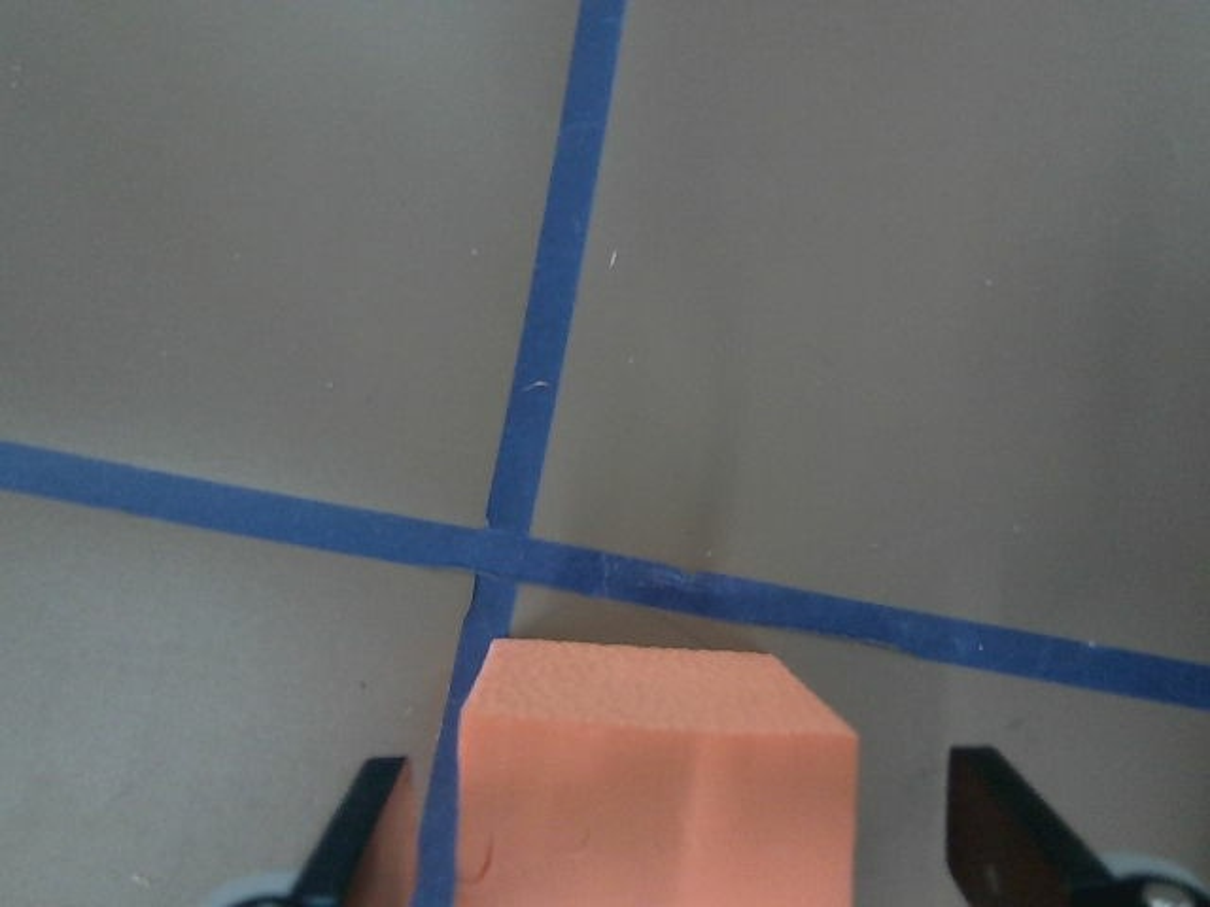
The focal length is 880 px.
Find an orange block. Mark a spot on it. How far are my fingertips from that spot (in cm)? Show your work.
Where the fingertips would meet: at (674, 772), depth ≈ 16.0 cm
Orange block: at (632, 775), depth ≈ 12.5 cm
Forward = object depth − fingertip depth = 12.5 − 16.0 = -3.5 cm
Right of the fingertips ≈ -0.9 cm
Down from the fingertips ≈ -1.2 cm
Straight-line distance = √(forward² + right² + down²) = √((-3.5)² + (-0.9)² + (-1.2)²) = 3.8 cm
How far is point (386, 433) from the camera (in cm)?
18.9
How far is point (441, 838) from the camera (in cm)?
18.6
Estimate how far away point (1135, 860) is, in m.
0.191
